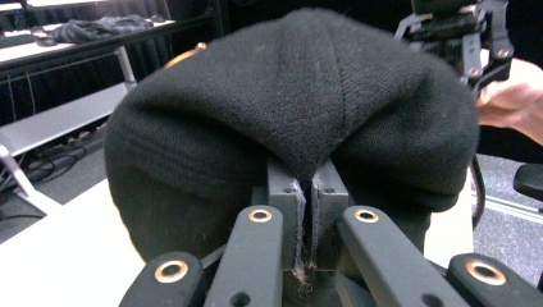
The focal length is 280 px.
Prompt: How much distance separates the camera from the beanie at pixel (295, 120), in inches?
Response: about 3.4 inches

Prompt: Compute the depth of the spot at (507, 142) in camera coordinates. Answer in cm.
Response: about 132.9 centimetres

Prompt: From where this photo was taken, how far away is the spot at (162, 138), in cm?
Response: about 9.8 centimetres

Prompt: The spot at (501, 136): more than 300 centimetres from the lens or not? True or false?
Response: false

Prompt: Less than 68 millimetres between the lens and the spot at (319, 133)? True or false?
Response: false

